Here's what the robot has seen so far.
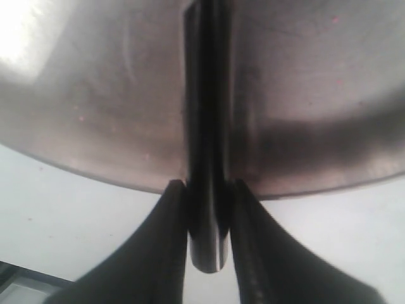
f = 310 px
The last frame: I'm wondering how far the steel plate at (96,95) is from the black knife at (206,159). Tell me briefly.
Around 5.2 cm, point to point.
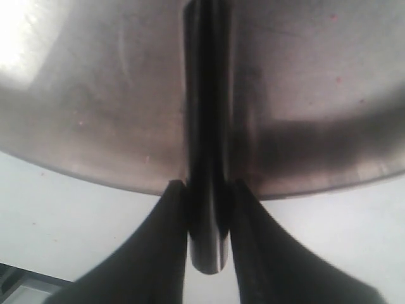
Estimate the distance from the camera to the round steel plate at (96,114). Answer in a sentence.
The camera is 13.0 cm from the round steel plate at (96,114).
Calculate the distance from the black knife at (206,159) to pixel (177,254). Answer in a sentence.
The distance is about 4.4 cm.
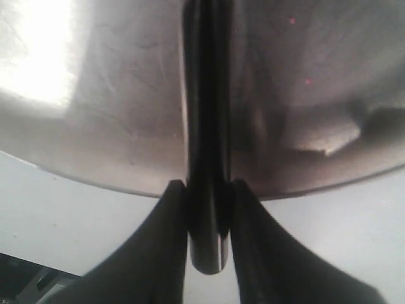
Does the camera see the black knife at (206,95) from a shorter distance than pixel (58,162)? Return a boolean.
True
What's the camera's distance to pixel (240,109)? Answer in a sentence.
That's 12.0 cm.
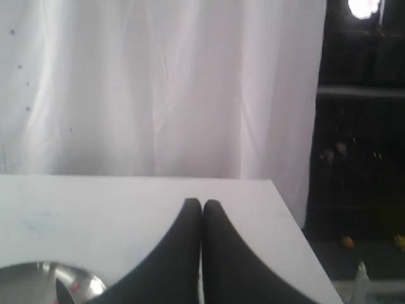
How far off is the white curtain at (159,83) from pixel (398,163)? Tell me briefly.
Estimated: 176.1 cm.
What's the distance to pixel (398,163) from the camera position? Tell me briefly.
About 192.8 cm from the camera.
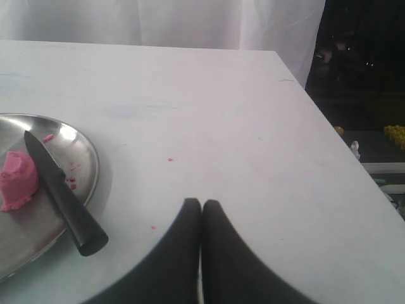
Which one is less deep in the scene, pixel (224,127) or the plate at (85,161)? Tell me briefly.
Going with the plate at (85,161).
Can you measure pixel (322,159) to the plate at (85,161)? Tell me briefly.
Around 30.2 cm.
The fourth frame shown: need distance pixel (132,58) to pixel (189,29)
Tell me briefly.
About 15.4 cm.
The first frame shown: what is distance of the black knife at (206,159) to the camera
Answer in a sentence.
The black knife at (206,159) sits about 11.3 cm away.
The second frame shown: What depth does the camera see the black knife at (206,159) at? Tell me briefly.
Roughly 11.3 cm from the viewpoint.
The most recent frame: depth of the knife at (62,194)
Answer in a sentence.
It's 30.5 cm away.
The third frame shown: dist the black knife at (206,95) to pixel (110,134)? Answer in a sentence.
It's about 5.8 cm.
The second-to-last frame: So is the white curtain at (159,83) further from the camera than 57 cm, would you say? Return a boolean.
True
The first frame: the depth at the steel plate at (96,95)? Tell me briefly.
Looks like 12.6 cm.
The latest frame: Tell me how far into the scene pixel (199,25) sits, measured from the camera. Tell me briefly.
About 73.8 cm.
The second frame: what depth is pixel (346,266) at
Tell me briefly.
Depth: 18.3 cm.
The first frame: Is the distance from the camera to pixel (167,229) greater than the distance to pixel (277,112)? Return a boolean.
False
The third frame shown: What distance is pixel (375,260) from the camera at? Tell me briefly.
Depth: 17.0 cm.
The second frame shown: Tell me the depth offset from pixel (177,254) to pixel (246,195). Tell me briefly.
Around 2.8 cm deeper.
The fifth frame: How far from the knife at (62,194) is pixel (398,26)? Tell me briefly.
About 254.2 cm apart.
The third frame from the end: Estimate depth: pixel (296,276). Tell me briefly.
Around 6.1 cm.
